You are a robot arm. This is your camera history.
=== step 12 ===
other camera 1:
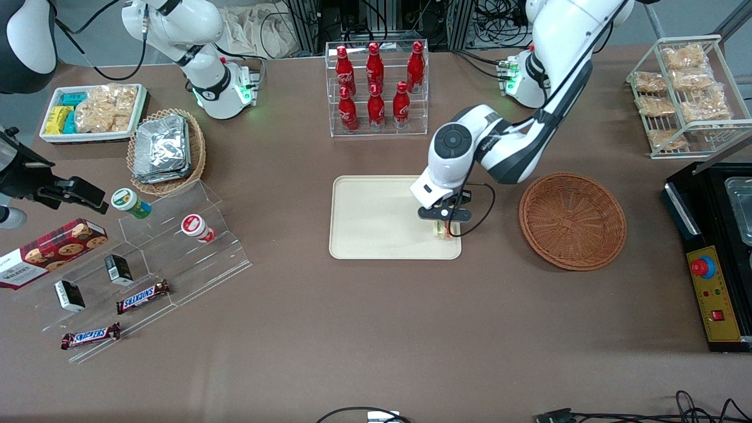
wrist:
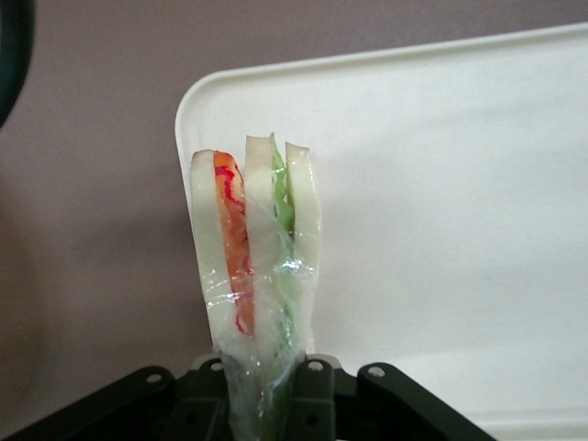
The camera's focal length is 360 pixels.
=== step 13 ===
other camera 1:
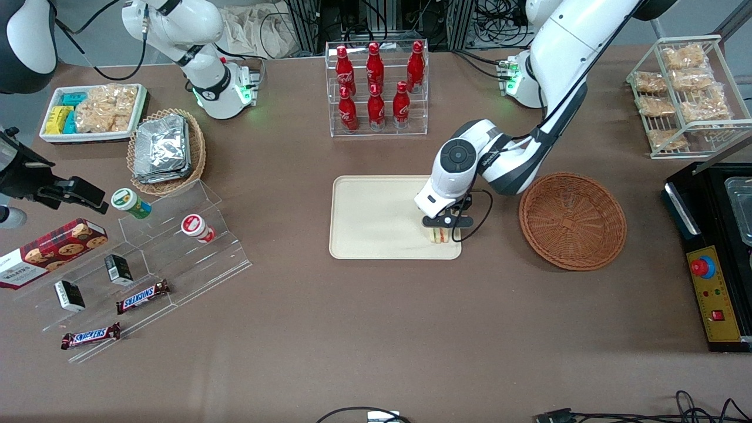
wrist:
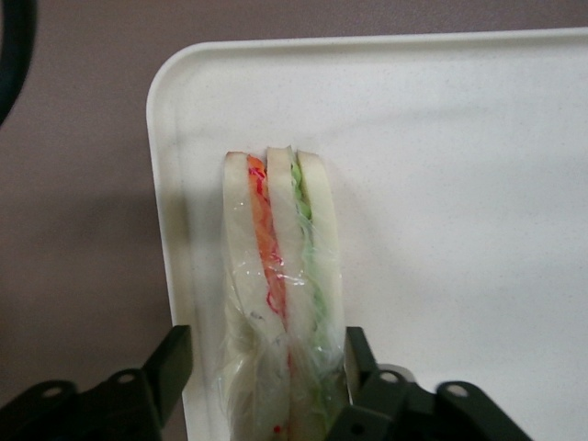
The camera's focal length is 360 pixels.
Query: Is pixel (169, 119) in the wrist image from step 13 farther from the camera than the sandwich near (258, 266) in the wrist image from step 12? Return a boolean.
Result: true
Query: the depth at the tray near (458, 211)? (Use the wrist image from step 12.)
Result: approx. 228 mm
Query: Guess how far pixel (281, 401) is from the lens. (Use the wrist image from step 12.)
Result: approx. 123 mm
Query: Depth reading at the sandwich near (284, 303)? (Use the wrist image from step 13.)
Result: approx. 148 mm
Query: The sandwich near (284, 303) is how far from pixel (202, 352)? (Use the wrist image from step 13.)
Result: approx. 96 mm
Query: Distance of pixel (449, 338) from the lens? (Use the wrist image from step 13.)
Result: approx. 212 mm
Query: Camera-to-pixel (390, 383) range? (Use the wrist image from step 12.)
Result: approx. 106 mm
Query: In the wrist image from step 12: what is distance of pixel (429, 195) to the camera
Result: approx. 227 mm
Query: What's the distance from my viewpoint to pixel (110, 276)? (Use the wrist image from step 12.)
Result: approx. 255 mm
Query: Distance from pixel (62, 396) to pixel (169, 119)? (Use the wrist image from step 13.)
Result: approx. 133 mm
